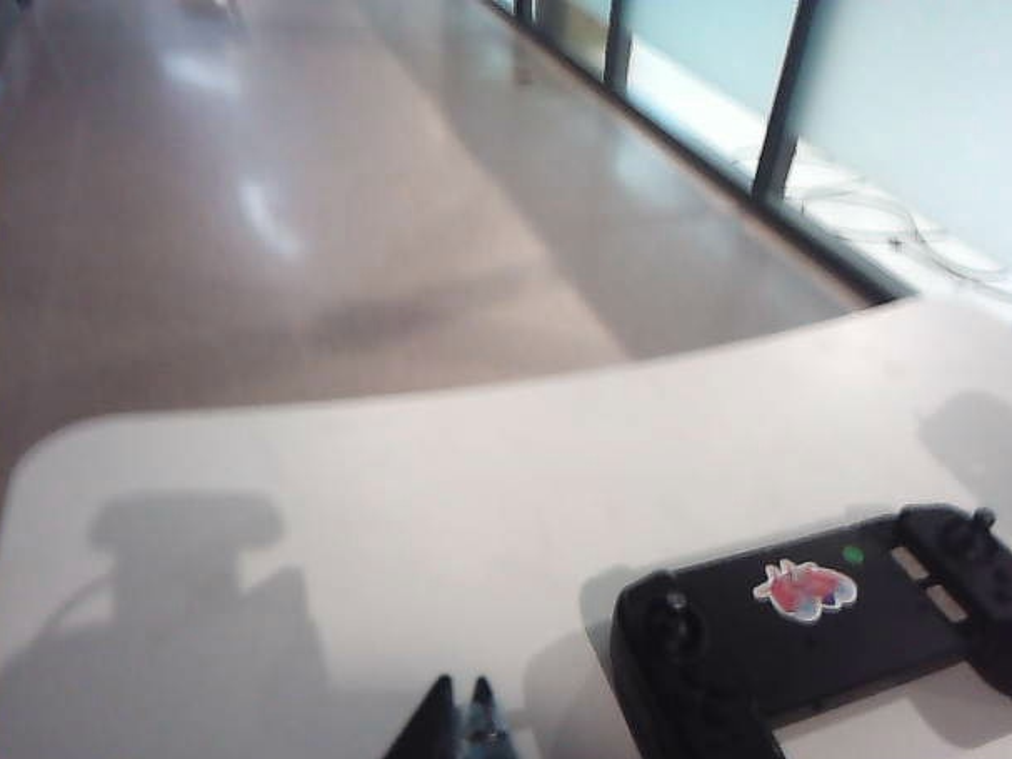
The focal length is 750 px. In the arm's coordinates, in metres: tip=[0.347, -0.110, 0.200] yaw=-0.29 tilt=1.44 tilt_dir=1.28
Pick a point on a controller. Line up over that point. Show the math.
Controller: pixel (836, 641)
Spot straight below the gripper: below the image
Error right in the image ≈ 0.148 m
Error up in the image ≈ 0.163 m
Image right, in the arm's axes = (cos(yaw), sin(yaw)) = (cos(-0.29), sin(-0.29)) = (0.958, -0.286)
Image up, in the arm's axes = (-sin(yaw), cos(yaw)) = (0.286, 0.958)
Move = error right × image right + error up × image up = 0.148 × (0.958, -0.286) + 0.163 × (0.286, 0.958) = (0.188, 0.114) m
Goal = tip + move = (0.347, -0.110) + (0.188, 0.114) = (0.535, 0.004) m
Distance to move = √(0.188² + 0.114²) = 0.220 m
Lined up before moving (within 0.02 m)? 0.220 ≥ 0.02, so no
